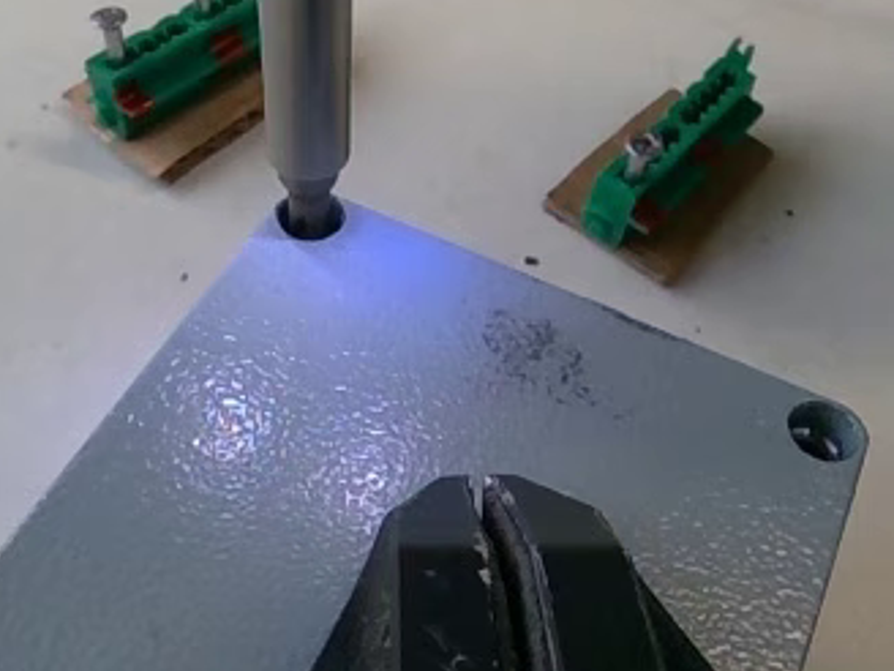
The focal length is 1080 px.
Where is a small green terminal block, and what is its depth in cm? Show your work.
Location: (655, 175)
Edges: (654, 124), (704, 174)
Span in pixels = √((704 − 654)² + (174 − 124)²) = 71 px
True span ≈ 1.3 cm
Depth = focal length × true span ÷ span in pixels = 1080 × 1.3 ÷ 71 = 19.8 cm
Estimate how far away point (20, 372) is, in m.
0.179
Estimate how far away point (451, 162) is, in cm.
21.0
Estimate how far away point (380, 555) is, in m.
0.089
